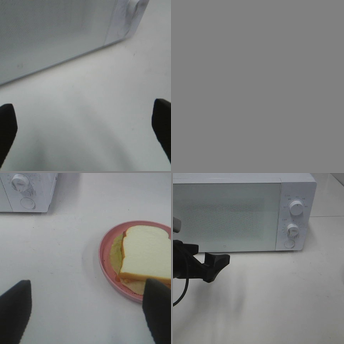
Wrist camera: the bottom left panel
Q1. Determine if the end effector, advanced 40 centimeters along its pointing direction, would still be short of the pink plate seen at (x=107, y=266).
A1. nope

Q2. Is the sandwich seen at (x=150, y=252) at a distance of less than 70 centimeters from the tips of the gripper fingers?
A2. yep

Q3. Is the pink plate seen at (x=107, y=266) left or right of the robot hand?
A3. For the pink plate seen at (x=107, y=266), it's right.

